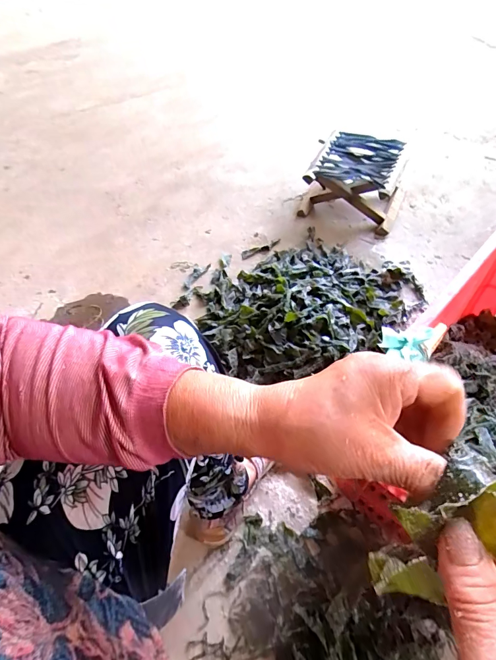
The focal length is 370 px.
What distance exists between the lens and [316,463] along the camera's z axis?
0.18 metres

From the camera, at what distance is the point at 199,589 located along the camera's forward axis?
0.55 meters

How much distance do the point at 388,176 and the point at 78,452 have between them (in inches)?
37.34

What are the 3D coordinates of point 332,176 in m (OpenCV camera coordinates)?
(0.223, -0.405, 0.977)

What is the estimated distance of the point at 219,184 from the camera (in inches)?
44.92

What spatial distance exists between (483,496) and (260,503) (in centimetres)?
50.8

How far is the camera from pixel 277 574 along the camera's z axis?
1.800ft

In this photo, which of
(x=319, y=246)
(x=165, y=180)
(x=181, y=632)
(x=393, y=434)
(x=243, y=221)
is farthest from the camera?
(x=165, y=180)

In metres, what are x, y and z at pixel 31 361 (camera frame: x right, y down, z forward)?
(-0.133, 0.020, 0.227)

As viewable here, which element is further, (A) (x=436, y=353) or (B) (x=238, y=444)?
(A) (x=436, y=353)

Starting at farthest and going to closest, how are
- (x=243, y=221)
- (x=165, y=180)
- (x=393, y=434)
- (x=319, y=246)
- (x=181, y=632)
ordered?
1. (x=165, y=180)
2. (x=243, y=221)
3. (x=319, y=246)
4. (x=181, y=632)
5. (x=393, y=434)

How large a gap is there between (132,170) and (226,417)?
4.151 ft

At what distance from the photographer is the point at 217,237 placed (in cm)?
104.6

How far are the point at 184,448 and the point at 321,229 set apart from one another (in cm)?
91.0

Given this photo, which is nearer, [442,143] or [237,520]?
[237,520]

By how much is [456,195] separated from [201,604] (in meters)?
1.16

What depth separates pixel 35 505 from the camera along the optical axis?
0.945ft

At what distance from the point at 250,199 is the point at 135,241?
0.36m

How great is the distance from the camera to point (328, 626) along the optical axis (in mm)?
481

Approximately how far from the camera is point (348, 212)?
1.05 meters

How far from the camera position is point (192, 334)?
0.33 metres

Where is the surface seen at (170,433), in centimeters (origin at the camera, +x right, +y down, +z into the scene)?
(-4.4, 5.9, 21.1)

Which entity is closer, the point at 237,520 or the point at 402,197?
the point at 237,520
